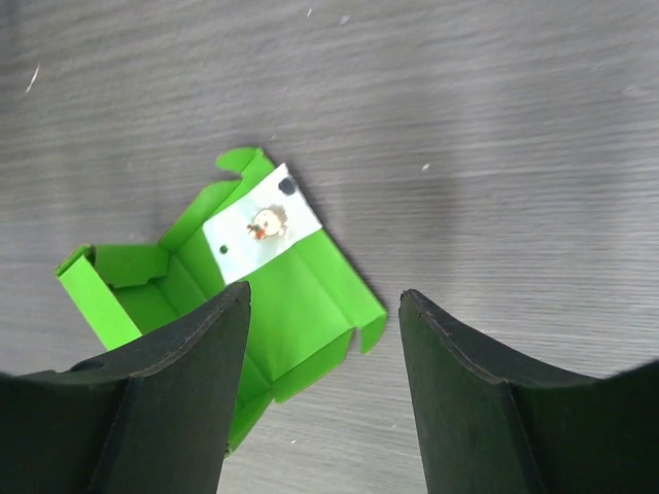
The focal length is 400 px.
Query: By how much, and which way, is the bright green paper box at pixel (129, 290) off to the side of the gripper? No need to be exact. Tell me briefly.
Result: Something like 5 inches to the left.
Query: gripper has to go left to reach the white paper slip?
Result: yep
Query: Robot self-check: advance 1 inch in gripper direction; still short of the bright green paper box?
Result: yep
Query: Teleop check — nudging the hand 5.3 inches forward, would it still be short of the white paper slip?
Result: nope
